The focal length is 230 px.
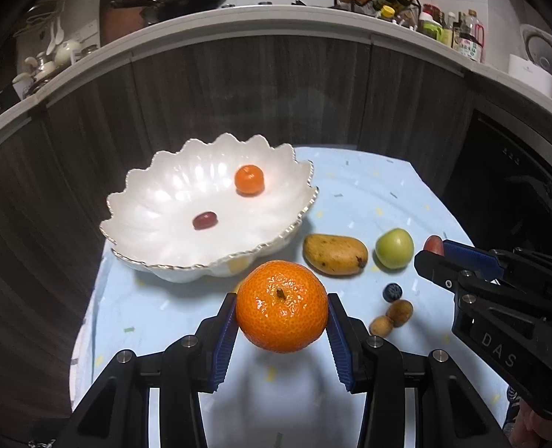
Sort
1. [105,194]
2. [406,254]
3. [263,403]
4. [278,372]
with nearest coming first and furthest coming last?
[263,403], [278,372], [406,254], [105,194]

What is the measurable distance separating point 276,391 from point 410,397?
0.13m

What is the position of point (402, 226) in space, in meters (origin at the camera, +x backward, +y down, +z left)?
(-0.296, 0.001, -0.183)

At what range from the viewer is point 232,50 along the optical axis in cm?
40.4

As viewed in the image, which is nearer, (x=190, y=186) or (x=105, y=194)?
(x=190, y=186)

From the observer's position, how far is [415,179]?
0.38 m

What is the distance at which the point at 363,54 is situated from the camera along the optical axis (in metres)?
0.42

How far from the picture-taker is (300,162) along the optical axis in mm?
307

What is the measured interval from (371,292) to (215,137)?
52.2 centimetres

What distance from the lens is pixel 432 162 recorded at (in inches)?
25.79

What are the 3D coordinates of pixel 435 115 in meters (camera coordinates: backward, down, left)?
(-0.527, -0.355, -0.493)

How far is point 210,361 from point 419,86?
0.74m

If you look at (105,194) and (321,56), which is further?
(105,194)

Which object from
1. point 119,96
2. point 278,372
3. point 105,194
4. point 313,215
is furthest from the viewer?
point 105,194

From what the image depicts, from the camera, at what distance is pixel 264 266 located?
0.357 ft

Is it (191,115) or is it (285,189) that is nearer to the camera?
(285,189)

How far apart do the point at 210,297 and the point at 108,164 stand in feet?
1.98

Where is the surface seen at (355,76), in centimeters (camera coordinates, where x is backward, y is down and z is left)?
(-46.7, -37.9, -19.7)

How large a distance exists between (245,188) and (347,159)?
0.23 meters

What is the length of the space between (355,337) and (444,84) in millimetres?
770

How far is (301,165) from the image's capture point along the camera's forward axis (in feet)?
1.00

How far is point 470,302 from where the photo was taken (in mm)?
67

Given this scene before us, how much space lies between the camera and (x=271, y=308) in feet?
0.30
